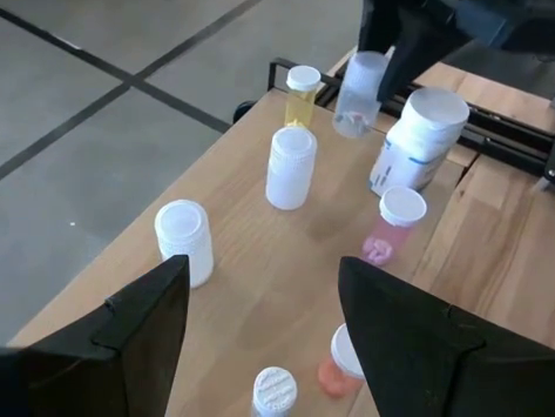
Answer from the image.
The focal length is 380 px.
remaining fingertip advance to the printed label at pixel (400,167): 6.7in
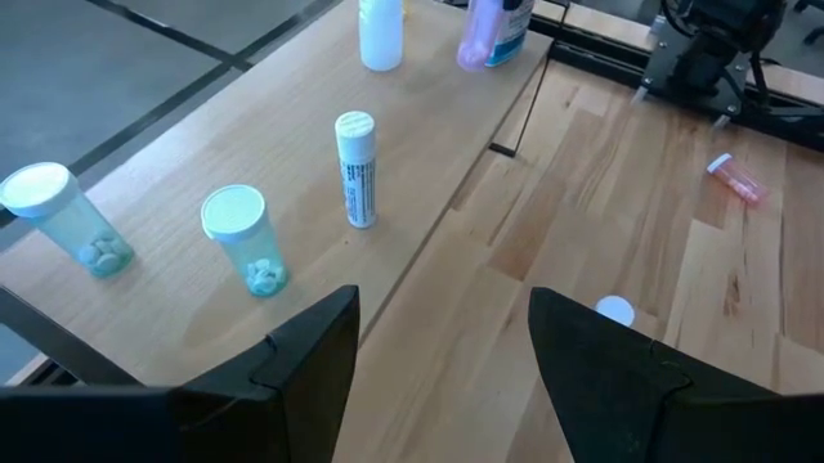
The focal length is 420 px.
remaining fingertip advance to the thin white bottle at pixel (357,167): 4.2in
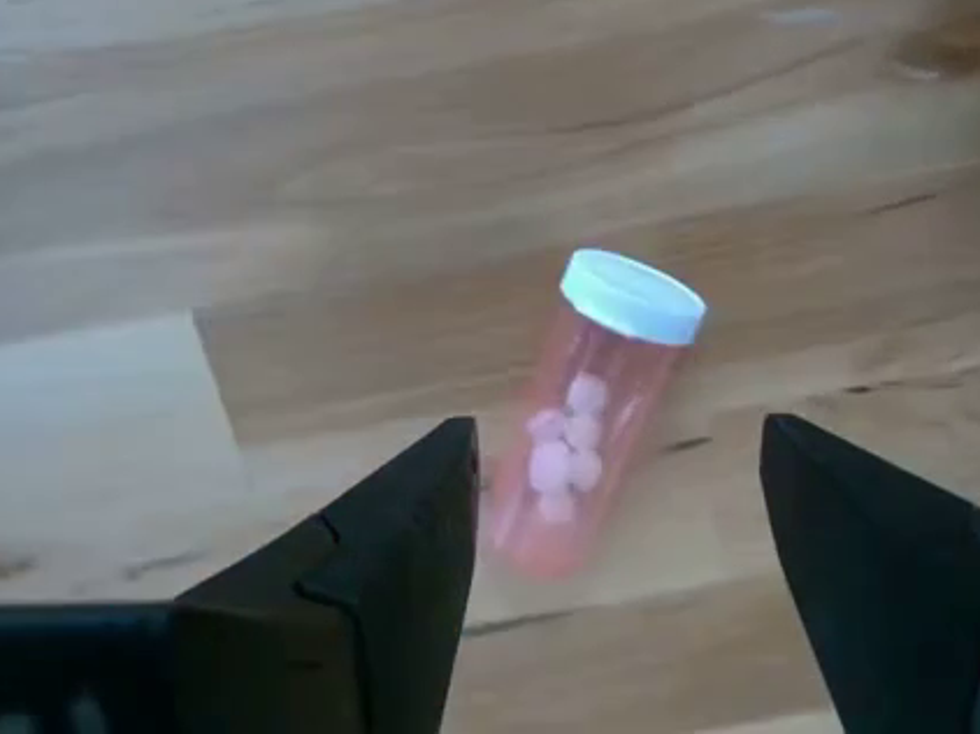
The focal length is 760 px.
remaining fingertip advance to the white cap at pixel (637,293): 2.0in
